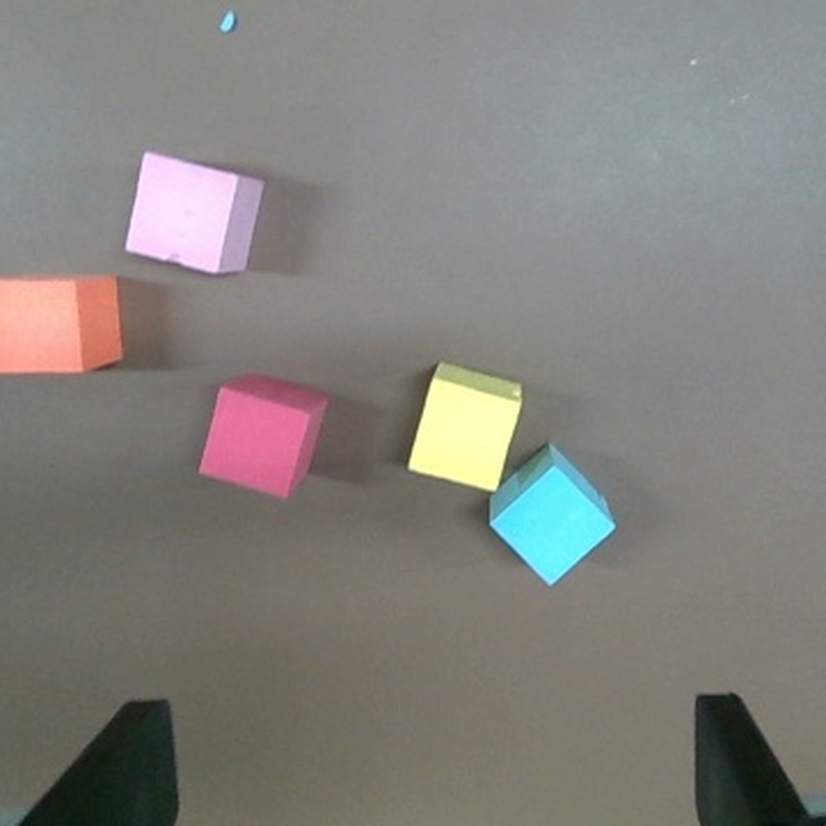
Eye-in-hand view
How far should you strafe to line up with the light blue block near <552, 518>? Right by 5.1 cm.
The yellow block near <472, 410> within 71 cm of the fingers' ends? Yes.
Quick check: fingertips to the pink block near <268, 417>, along the approach axis, how far? 40.4 cm.
